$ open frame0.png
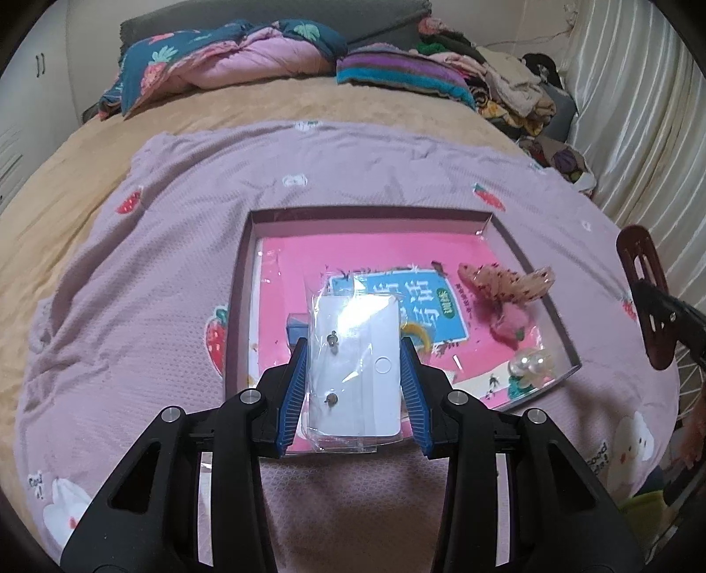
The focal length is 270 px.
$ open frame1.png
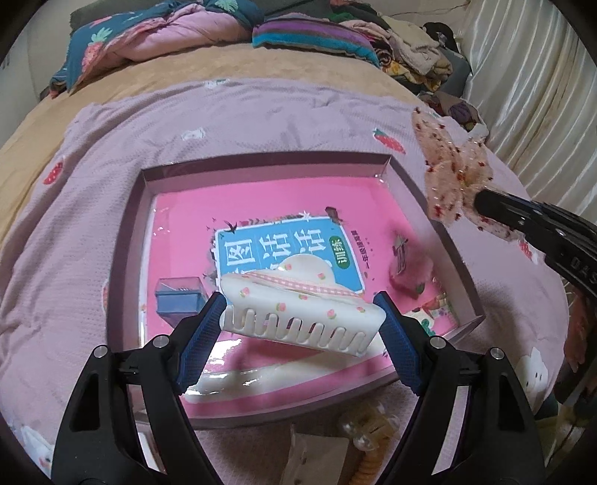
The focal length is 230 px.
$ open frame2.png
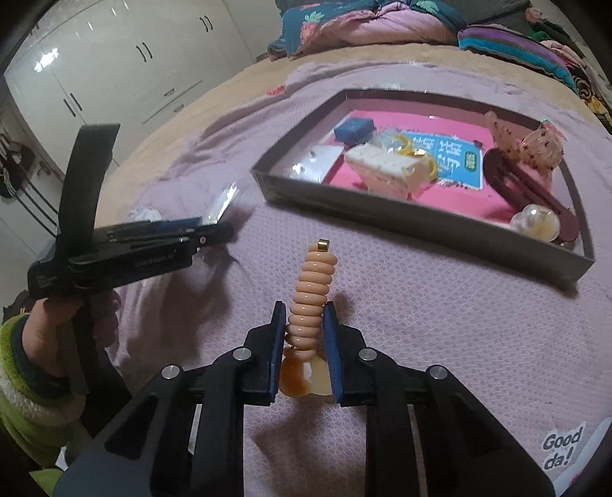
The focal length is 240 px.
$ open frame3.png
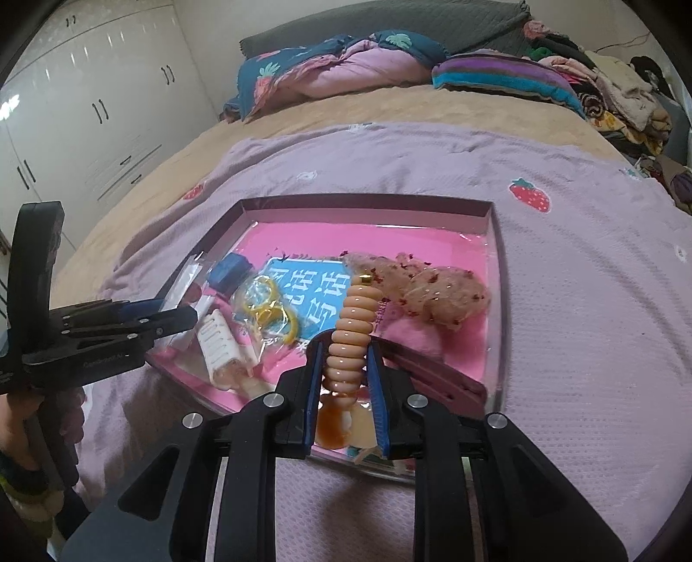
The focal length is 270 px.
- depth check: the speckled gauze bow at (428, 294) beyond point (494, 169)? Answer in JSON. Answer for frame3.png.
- {"estimate": false}
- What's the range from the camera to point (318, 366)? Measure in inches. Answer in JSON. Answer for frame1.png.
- {"estimate_in": 6.1}
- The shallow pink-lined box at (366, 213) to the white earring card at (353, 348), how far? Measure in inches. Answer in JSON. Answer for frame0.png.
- {"estimate_in": 8.3}
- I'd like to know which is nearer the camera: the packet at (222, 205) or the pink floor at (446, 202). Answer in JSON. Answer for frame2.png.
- {"estimate": "pink floor"}
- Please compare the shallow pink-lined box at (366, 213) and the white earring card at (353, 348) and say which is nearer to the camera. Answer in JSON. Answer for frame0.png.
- {"estimate": "white earring card"}
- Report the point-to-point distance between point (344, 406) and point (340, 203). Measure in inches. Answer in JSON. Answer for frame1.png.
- {"estimate_in": 8.0}
